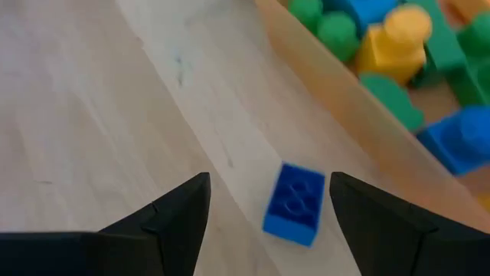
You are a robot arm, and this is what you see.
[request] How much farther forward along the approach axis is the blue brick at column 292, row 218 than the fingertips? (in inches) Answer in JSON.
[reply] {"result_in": 1.0}
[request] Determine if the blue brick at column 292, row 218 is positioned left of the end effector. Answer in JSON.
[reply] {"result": false}
